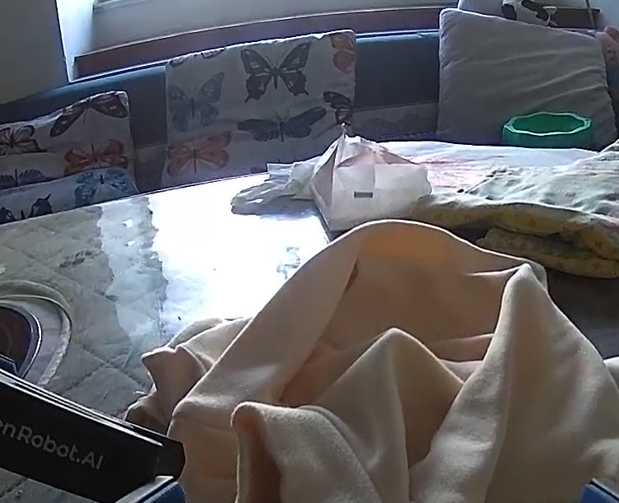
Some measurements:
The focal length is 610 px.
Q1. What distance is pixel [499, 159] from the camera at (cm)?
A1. Close to 66.0 cm.

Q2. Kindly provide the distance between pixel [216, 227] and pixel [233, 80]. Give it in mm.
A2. About 1433 mm.

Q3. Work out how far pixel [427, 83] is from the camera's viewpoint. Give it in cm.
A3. 201.2 cm, roughly.

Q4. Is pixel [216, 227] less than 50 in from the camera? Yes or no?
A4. yes

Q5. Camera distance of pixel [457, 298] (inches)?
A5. It's roughly 13.0 in from the lens.

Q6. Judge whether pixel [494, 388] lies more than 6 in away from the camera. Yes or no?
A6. yes

